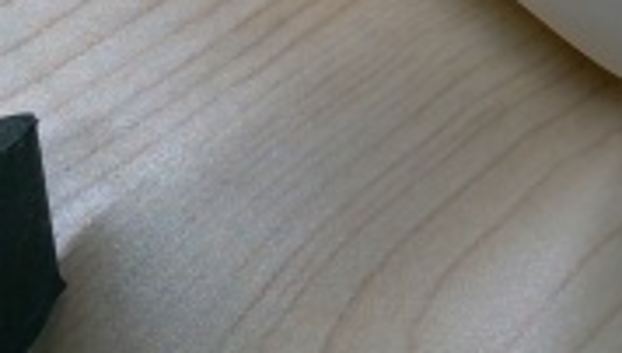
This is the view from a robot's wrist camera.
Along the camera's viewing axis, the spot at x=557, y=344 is 4 in out.
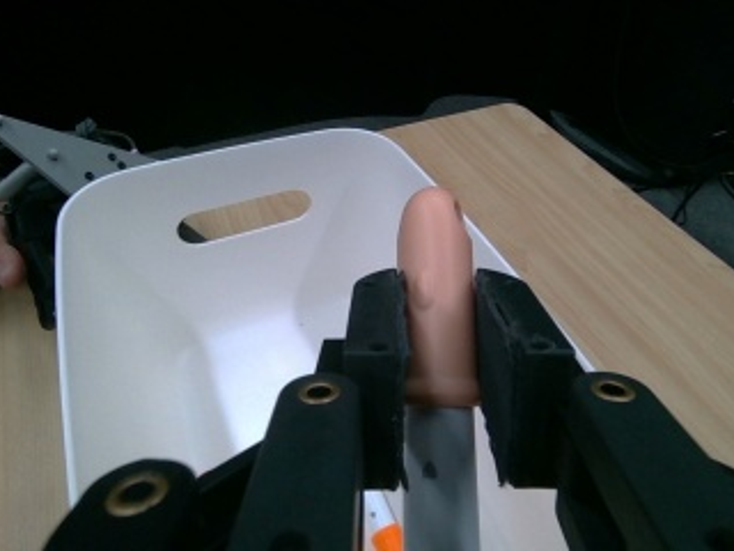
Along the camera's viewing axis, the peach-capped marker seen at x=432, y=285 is 4 in out.
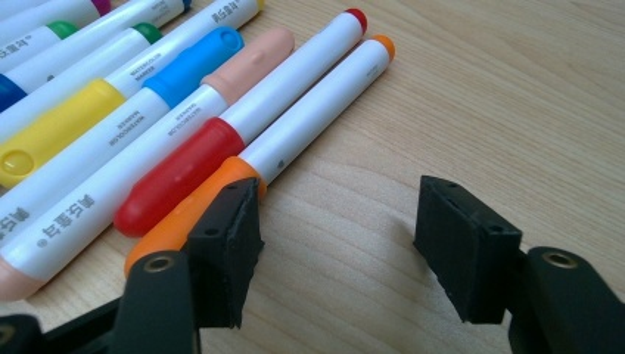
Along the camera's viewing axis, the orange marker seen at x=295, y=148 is 5 in out.
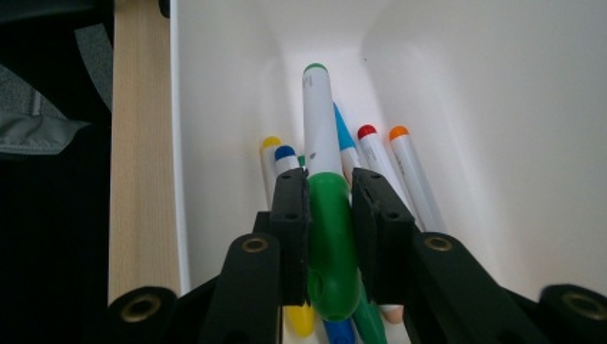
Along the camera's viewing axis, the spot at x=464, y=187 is 9 in out.
